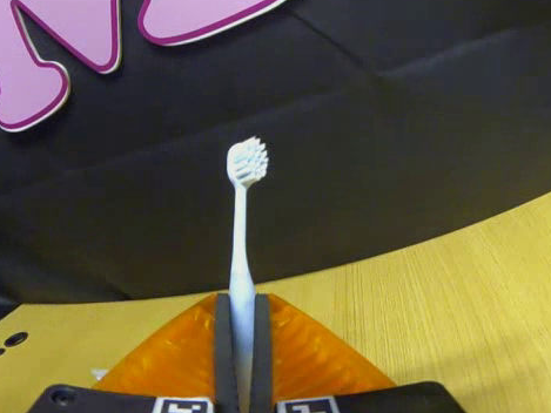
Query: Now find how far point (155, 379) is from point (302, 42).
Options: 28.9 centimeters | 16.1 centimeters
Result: 28.9 centimeters
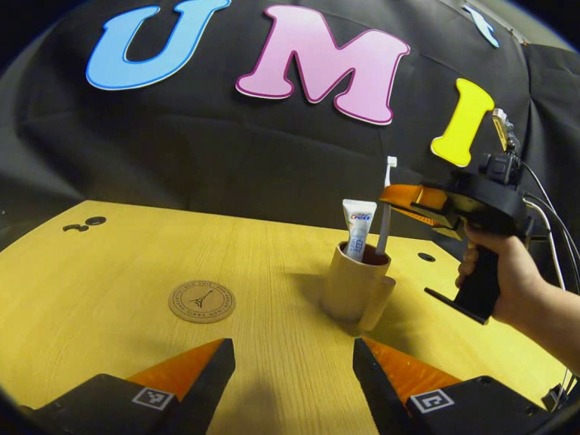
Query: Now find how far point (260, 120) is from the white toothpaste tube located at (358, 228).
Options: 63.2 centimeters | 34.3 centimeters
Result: 34.3 centimeters
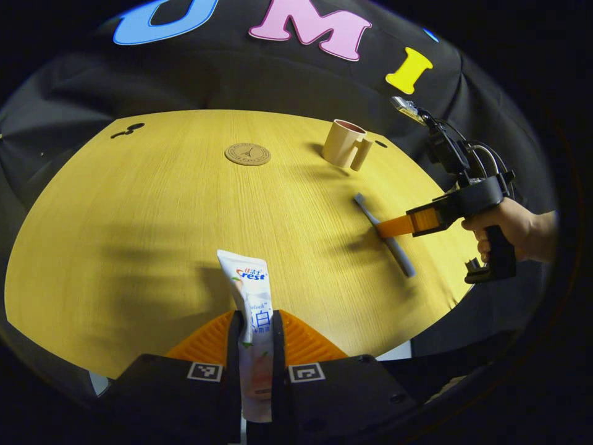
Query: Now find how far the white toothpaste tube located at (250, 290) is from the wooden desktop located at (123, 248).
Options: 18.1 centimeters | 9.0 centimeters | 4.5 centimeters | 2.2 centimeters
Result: 18.1 centimeters
